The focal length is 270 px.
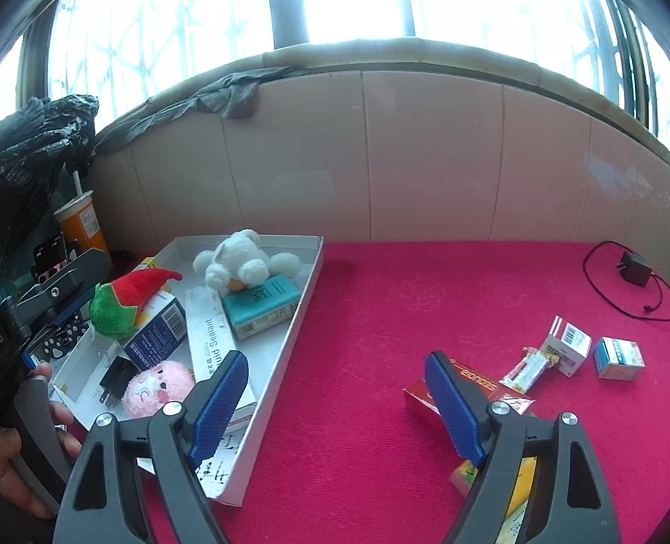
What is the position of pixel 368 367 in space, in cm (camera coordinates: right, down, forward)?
(2.9, 8.3, 22.1)

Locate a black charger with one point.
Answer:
(635, 269)

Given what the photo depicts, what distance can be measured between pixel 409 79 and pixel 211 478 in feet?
1.494

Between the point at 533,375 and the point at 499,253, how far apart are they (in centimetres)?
22.9

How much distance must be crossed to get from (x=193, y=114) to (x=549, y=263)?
0.573 m

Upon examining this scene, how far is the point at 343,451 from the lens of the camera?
0.528 feet

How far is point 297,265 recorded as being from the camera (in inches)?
11.81

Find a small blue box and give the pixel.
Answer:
[619, 358]

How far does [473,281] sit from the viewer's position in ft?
0.985

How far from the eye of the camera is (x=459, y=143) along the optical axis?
30.4 cm

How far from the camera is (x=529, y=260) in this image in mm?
323

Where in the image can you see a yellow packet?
[520, 486]

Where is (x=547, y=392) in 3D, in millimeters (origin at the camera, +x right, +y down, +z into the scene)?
(190, 105, 163)

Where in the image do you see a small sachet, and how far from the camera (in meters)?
[528,369], 0.165 meters

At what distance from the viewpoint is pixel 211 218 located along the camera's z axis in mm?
398

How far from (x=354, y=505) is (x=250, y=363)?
0.154 meters

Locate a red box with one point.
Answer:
[426, 397]

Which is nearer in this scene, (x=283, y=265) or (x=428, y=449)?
(x=428, y=449)

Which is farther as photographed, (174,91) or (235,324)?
(174,91)

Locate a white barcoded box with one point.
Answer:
(565, 345)

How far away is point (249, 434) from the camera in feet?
0.464

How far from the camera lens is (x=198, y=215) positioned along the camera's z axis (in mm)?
395

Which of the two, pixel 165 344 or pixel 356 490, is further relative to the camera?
pixel 165 344
